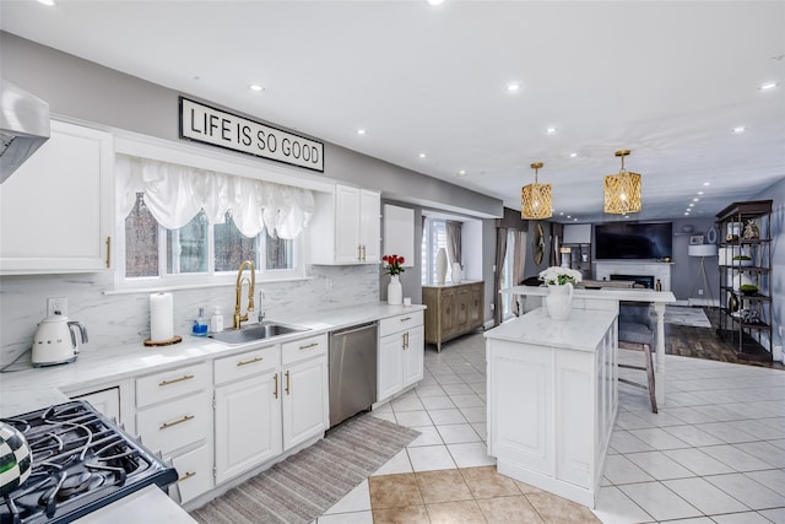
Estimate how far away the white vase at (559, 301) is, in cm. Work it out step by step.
Endpoints: (559, 284), (559, 320)
Real size ≈ 29.0 cm
Apparent size = 320 − 284 = 36 px
Focal length ≈ 370 px
Distance = focal length × real size ÷ apparent size = 370 × 29.0 ÷ 36 = 298.1 cm
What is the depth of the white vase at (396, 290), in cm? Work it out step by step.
Endpoints: (395, 275), (395, 305)
Real size ≈ 34.4 cm
Apparent size = 305 − 275 = 30 px
Distance = focal length × real size ÷ apparent size = 370 × 34.4 ÷ 30 = 424.3 cm
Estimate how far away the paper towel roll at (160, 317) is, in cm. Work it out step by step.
Endpoints: (160, 292), (161, 342)
Real size ≈ 31.0 cm
Apparent size = √((161 − 160)² + (342 − 292)²) = 50 px
Distance = focal length × real size ÷ apparent size = 370 × 31.0 ÷ 50 = 229.4 cm
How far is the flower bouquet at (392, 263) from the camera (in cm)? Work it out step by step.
Endpoints: (382, 259), (404, 259)
Real size ≈ 25.5 cm
Apparent size = 404 − 382 = 22 px
Distance = focal length × real size ÷ apparent size = 370 × 25.5 ÷ 22 = 428.9 cm
